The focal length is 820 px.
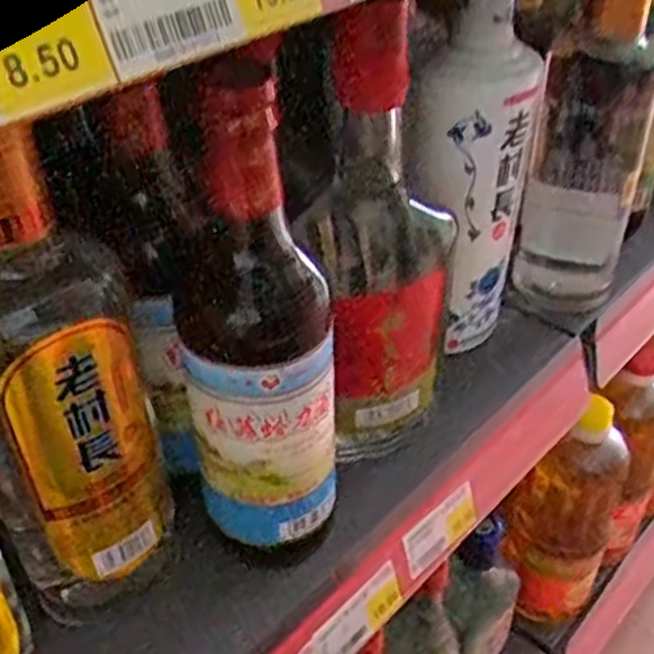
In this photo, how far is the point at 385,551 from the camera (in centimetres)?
43.2

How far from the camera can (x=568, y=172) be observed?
1.674 feet

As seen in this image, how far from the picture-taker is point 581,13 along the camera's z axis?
462 millimetres

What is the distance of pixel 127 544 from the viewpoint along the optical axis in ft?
1.19

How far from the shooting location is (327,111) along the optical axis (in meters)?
0.38

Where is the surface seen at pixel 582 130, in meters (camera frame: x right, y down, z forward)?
(0.153, -0.118, 0.488)

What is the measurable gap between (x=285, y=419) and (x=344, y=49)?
16.3 cm

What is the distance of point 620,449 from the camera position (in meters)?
0.68

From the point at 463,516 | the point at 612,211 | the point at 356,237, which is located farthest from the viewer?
the point at 612,211

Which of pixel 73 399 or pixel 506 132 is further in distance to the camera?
pixel 506 132

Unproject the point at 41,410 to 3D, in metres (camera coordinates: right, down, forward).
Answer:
(-0.112, 0.033, 0.321)

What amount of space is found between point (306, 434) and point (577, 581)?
1.573ft

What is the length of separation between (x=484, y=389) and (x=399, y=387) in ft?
0.31

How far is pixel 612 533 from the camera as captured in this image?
2.510 ft

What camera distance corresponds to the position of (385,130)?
0.37 m

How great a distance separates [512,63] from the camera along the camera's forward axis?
41.9cm

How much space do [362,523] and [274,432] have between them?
109mm

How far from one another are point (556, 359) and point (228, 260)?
29.2 centimetres

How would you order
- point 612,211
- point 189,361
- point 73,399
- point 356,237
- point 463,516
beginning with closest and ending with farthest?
point 73,399 → point 189,361 → point 356,237 → point 463,516 → point 612,211

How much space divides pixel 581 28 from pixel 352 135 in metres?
0.18

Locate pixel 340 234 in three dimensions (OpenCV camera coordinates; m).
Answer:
(0.007, -0.046, 0.404)

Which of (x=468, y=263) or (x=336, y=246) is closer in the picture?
(x=336, y=246)

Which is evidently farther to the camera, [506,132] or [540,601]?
[540,601]
